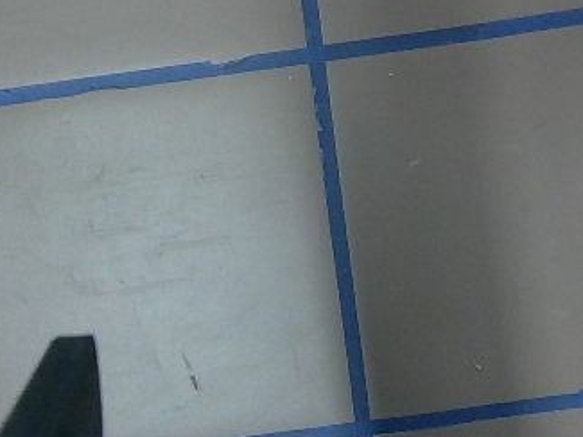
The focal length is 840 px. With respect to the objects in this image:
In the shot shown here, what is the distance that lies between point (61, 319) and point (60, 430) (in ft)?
1.356

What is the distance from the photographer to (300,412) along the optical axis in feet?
1.750

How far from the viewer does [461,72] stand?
49.3cm

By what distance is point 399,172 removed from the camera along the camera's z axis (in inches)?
19.88

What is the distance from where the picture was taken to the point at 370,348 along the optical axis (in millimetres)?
526

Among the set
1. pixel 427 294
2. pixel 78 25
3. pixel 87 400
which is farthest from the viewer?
pixel 427 294

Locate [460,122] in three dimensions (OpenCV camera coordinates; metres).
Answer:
(0.101, -0.057, 0.499)

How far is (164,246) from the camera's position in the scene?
1.684ft

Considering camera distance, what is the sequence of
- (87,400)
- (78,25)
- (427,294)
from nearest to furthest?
(87,400)
(78,25)
(427,294)

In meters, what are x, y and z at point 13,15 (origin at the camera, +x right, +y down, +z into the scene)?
(-0.164, -0.120, 0.487)

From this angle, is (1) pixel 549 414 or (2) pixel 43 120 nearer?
(2) pixel 43 120

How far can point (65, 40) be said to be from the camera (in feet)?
1.606

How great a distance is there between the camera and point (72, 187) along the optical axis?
506 mm

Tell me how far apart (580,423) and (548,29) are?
0.245 metres

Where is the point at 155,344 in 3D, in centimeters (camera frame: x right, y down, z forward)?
(-8.4, 7.7, 52.5)

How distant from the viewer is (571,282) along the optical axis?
20.42 inches

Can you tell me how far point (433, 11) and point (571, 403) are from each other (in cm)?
25.7

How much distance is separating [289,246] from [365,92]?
0.340 ft

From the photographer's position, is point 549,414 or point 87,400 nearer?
point 87,400

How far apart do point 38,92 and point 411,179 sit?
0.751ft

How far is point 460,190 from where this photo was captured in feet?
1.664

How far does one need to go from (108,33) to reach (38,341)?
7.63 inches

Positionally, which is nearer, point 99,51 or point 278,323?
point 99,51
